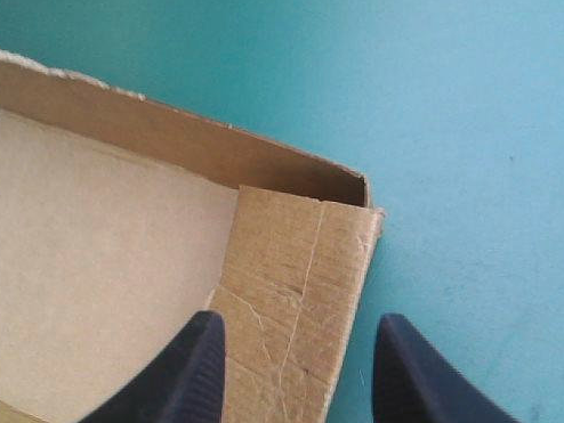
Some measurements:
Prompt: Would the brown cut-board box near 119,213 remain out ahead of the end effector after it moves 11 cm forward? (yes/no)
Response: Yes.

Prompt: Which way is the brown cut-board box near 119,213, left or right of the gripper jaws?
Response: Left.

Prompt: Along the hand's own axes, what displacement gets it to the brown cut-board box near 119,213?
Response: Left 11.3 cm, down 6.1 cm, forward 23.5 cm.

